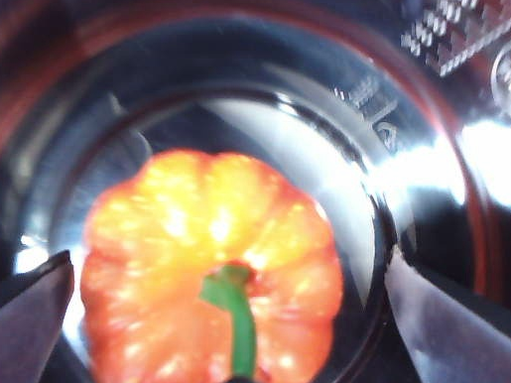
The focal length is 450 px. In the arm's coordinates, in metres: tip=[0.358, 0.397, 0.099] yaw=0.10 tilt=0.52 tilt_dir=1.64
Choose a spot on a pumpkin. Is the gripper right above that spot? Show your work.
Pumpkin: pixel (212, 282)
Where the gripper would land: (231, 262)
Offset right in the image ≈ -0.005 m
Offset up in the image ≈ -0.002 m
Image right, in the arm's axes = (cos(yaw), sin(yaw)) = (cos(0.10), sin(0.10)) = (0.995, 0.100)
Image up, in the arm's axes = (-sin(yaw), cos(yaw)) = (-0.100, 0.995)
Move = offset right · image right + offset up · image up = -0.005 · (0.995, 0.100) + (-0.002) · (-0.100, 0.995) = (-0.005, -0.002) m
New position = tip + move = (0.358, 0.397) + (-0.005, -0.002) = (0.353, 0.395) m
Distance to move = √((-0.005)² + (-0.002)²) = 0.005 m
Lined up (within 0.02 m)? 0.005 < 0.02, so yes
